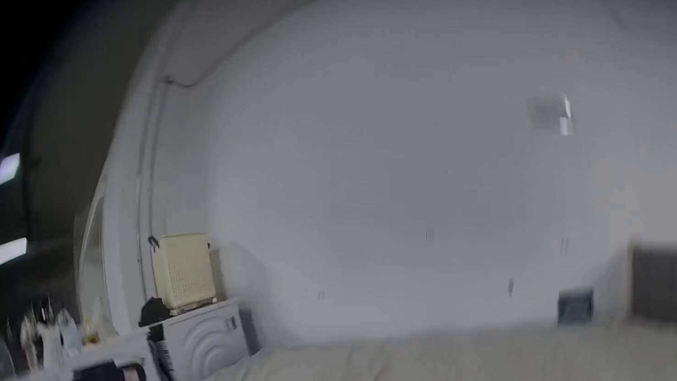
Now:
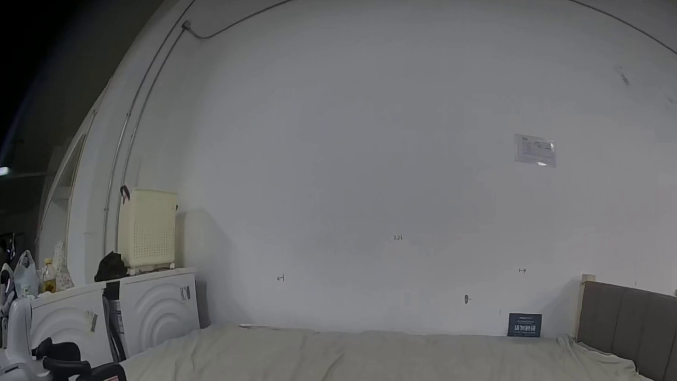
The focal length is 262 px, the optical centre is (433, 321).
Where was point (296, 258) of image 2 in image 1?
[332, 273]
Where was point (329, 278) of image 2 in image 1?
[367, 288]
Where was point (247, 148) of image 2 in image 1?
[262, 177]
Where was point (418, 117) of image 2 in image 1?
[423, 110]
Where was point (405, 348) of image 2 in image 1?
[451, 349]
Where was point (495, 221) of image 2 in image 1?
[525, 201]
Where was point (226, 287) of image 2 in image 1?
[270, 312]
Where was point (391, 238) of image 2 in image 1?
[422, 237]
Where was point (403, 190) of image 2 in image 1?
[424, 186]
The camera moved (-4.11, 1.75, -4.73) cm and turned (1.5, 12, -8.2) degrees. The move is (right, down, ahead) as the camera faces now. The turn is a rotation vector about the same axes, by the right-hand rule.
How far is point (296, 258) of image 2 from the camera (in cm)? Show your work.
Match in image 1: (332, 273)
Lens distortion: too large to triangulate
Estimated depth ≈ 122.3 cm
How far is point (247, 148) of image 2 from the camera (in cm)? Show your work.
Match in image 1: (262, 177)
Lens distortion: too large to triangulate
Estimated depth ≈ 107.2 cm
